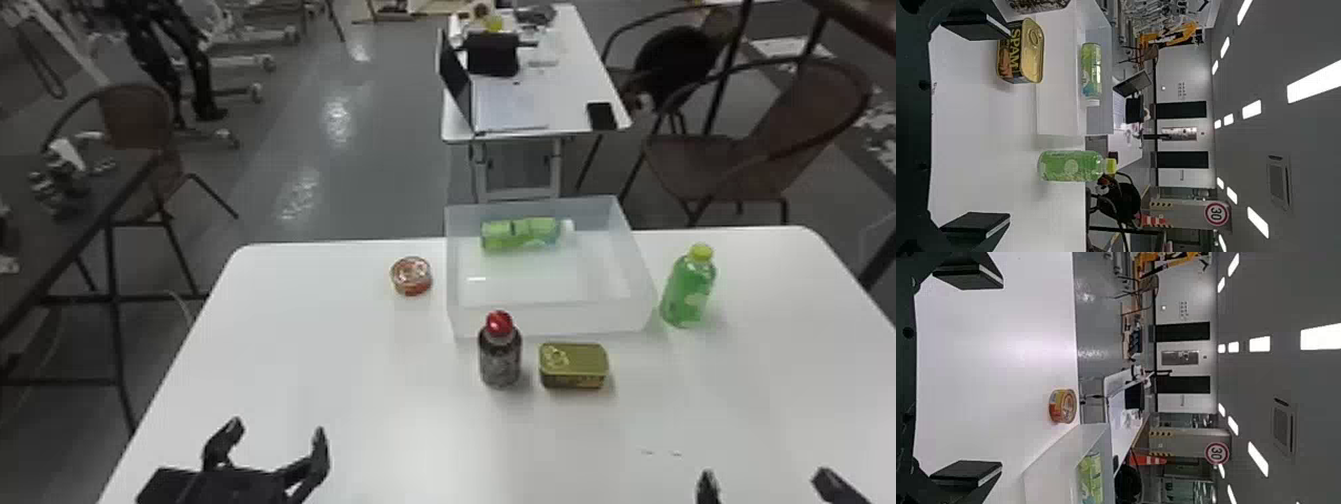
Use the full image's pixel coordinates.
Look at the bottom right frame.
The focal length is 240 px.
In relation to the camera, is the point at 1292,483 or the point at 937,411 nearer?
the point at 937,411

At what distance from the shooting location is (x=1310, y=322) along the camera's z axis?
121.76 inches

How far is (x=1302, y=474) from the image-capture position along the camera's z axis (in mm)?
3276

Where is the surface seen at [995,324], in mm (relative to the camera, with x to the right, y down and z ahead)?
(-180, -78, 349)

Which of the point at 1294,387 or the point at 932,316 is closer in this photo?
the point at 932,316

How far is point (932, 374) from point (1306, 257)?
171.31 inches

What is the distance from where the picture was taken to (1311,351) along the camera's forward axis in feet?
10.04

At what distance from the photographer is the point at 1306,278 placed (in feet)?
10.50

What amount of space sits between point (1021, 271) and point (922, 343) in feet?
0.73

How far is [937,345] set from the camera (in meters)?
0.26

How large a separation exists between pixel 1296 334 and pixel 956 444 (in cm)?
423.5

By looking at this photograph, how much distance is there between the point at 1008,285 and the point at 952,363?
0.17 m

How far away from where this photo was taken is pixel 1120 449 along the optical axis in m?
1.53

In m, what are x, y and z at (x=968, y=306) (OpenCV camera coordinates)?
(-0.191, -0.091, 0.303)

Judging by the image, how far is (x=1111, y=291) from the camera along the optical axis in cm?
403.9

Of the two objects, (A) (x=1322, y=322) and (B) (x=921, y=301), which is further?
(A) (x=1322, y=322)

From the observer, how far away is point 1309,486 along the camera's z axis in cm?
312.3
